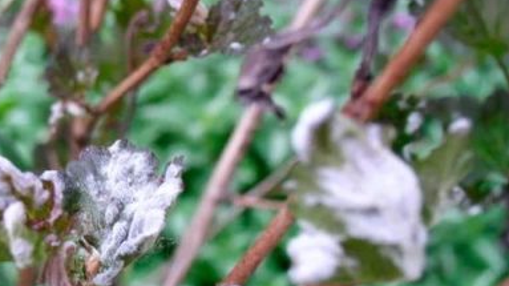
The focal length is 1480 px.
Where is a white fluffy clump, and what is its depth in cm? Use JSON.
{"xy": [352, 198], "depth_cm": 29.5}
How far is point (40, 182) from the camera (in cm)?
34.5
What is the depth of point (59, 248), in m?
0.350
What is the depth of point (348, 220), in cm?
29.7
